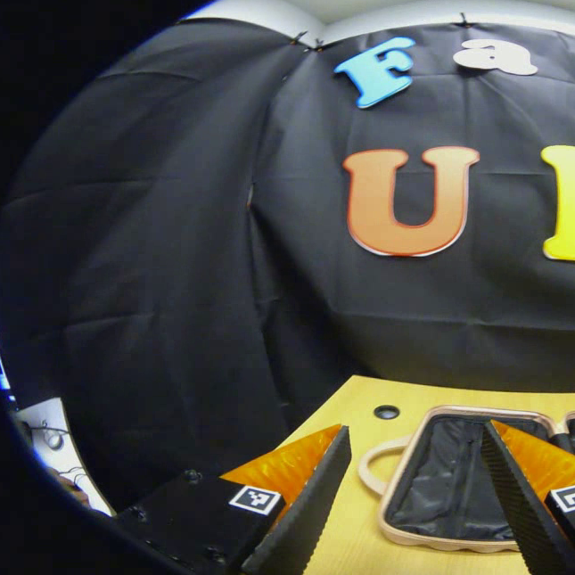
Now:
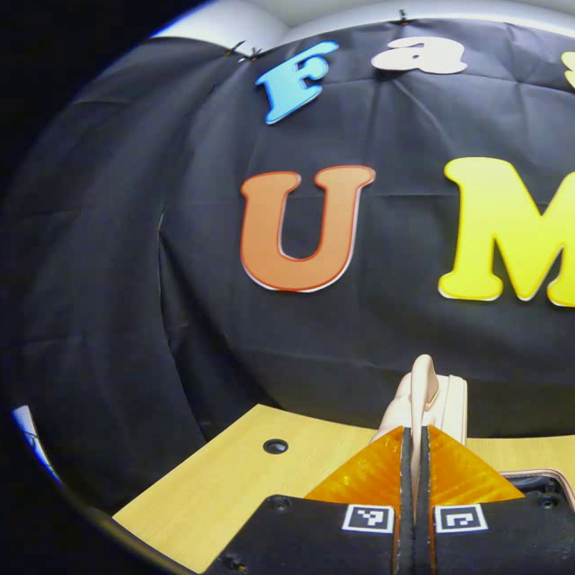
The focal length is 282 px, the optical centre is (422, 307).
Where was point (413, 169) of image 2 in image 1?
[512, 152]
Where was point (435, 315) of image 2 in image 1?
[540, 273]
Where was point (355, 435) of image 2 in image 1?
[462, 397]
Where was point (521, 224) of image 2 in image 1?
out of view
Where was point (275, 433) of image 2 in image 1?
[382, 400]
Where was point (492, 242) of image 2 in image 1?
out of view
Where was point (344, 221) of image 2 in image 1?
[456, 194]
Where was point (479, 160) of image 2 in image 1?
[567, 147]
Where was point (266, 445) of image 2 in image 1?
[377, 411]
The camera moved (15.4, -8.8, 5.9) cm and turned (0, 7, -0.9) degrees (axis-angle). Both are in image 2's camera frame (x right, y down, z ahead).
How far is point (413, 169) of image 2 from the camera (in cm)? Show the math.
Same point in image 1: (512, 152)
Lens distortion: too large to triangulate
Depth: about 46.0 cm
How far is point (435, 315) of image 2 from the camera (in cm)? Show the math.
Same point in image 1: (540, 273)
Lens distortion: too large to triangulate
Depth: about 49.7 cm
